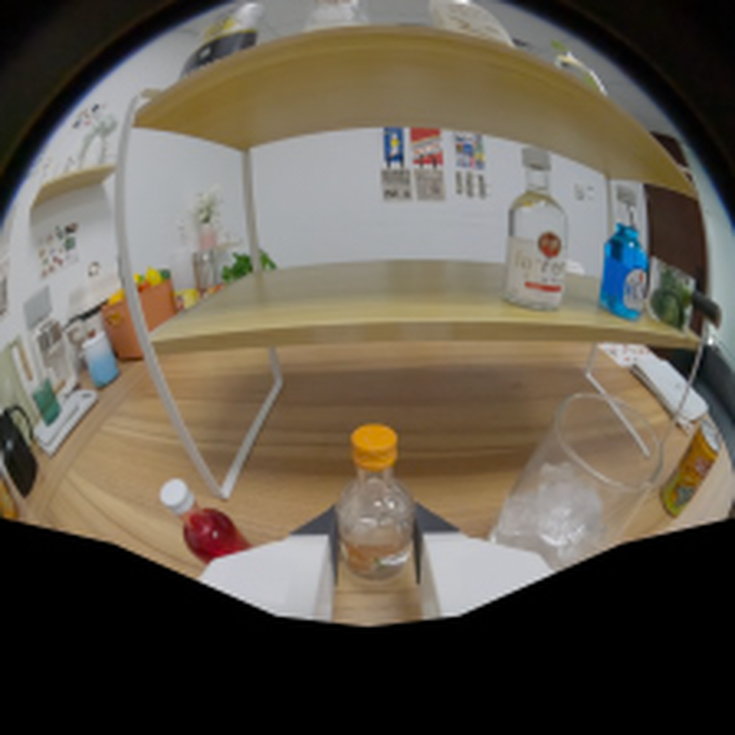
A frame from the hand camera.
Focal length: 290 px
est. distance the spot at [342, 336] to the spot at [474, 244] (m):
1.946
the small orange-capped bottle located at [375, 513] depth (from camera) (m):
0.102
estimated depth of the red bottle located at [205, 529] (m):
0.122
camera-to-spot at [323, 339] distance (m):
0.136
